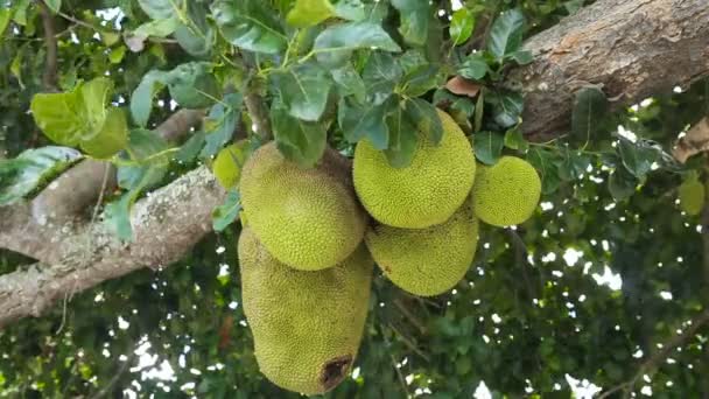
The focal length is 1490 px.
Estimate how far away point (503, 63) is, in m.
3.07
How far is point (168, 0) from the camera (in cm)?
257.0
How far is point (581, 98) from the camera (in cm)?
300.3
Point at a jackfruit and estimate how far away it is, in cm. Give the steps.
Position in the image: (302, 208)
Opposite edges: (246, 162), (353, 250)
Span in the image = √((353 - 246)² + (250 - 162)²) = 139 px
Physical span ≈ 26.9 cm
Depth = focal length · physical span / span in the image = 1490 · 26.9 / 139 = 288.4 cm
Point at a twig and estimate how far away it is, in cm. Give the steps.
Position in the image: (258, 113)
Opposite edges: (248, 89), (267, 139)
Span in the image = √((267 - 248)² + (139 - 89)²) = 53 px
Physical span ≈ 10.3 cm
Depth = focal length · physical span / span in the image = 1490 · 10.3 / 53 = 289.6 cm
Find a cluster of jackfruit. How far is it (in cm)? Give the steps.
Position in the image: (358, 235)
Opposite edges: (246, 312), (514, 158)
Span in the image = √((514 - 246)² + (312 - 158)²) = 309 px
Physical span ≈ 62.5 cm
Depth = focal length · physical span / span in the image = 1490 · 62.5 / 309 = 301.4 cm
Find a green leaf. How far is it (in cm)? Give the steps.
Position in the image: (350, 41)
Opposite edges: (313, 49), (388, 35)
Span in the image = √((388 - 313)² + (49 - 35)²) = 76 px
Physical span ≈ 12.6 cm
Depth = focal length · physical span / span in the image = 1490 · 12.6 / 76 = 247.0 cm
